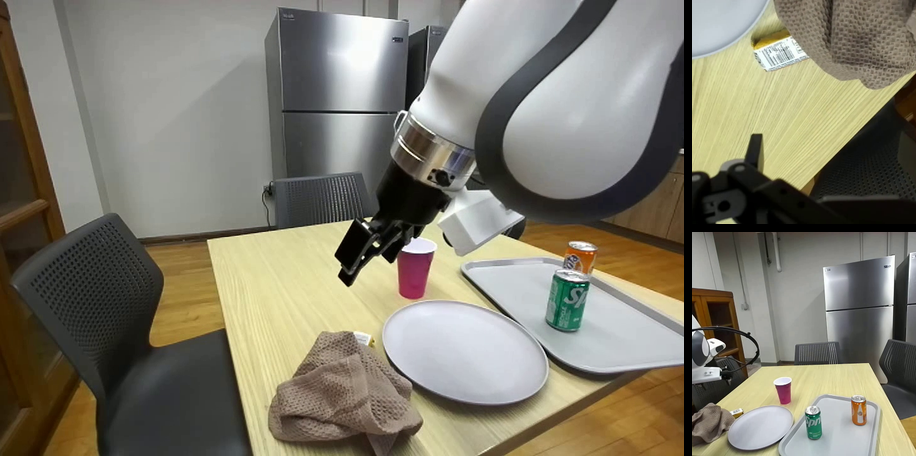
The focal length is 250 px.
**Find the depth of the small yellow-and-white packet at (x=782, y=53).**
29.4 cm

**Tell me the distance between the cloth at (x=868, y=37) and point (x=781, y=18).**
9.1 cm

**How far away from the viewer does the cloth at (x=868, y=37) sit?**
23.0 cm

**depth check: point (x=776, y=124) vs point (x=781, y=18), which is farther**
point (x=776, y=124)

